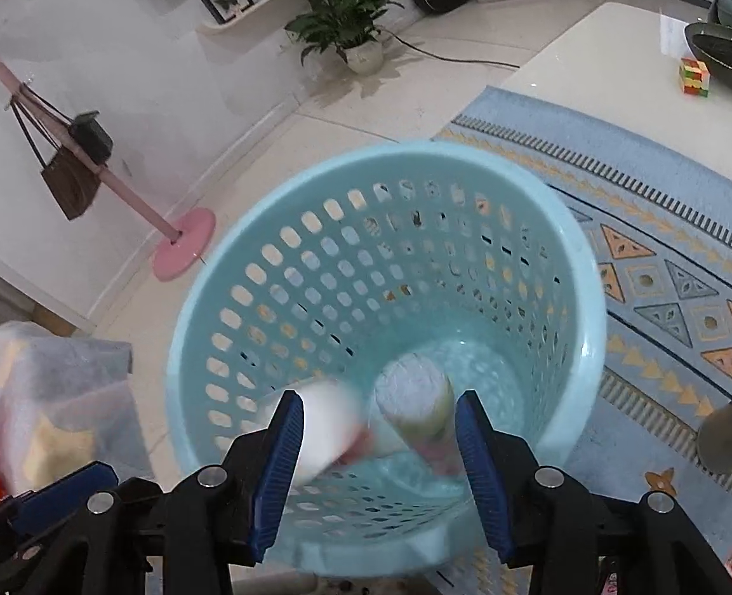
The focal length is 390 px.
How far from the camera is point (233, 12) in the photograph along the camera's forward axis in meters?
1.297

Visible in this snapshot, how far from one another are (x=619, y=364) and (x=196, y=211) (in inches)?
66.39

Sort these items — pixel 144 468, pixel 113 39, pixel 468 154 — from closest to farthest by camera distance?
1. pixel 144 468
2. pixel 468 154
3. pixel 113 39

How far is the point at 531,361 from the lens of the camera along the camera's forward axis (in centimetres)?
30.6

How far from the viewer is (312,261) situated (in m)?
0.328

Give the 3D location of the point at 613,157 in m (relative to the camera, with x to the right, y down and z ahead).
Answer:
(0.361, -0.210, 0.467)

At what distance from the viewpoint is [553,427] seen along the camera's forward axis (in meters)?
0.133

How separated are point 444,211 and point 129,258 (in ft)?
5.897

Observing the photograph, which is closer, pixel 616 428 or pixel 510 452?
pixel 510 452

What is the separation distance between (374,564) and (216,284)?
0.721 feet

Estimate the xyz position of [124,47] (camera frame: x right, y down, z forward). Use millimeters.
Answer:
(-991, -1015, 1118)

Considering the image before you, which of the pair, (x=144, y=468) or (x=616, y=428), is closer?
(x=144, y=468)

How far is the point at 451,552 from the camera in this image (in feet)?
0.410

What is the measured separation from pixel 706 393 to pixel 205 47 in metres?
1.908

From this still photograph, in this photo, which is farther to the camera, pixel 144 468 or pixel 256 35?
pixel 256 35

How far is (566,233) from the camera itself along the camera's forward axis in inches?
6.76

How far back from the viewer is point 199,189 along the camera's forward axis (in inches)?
66.21

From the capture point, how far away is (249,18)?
1.372 meters

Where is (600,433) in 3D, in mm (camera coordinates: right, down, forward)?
(233, 135, 323)

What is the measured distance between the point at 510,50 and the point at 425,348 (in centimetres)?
159.4

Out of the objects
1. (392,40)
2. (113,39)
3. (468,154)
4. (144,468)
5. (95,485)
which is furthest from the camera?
(392,40)

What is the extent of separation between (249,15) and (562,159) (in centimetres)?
158.7

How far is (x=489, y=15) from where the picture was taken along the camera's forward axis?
162.1cm
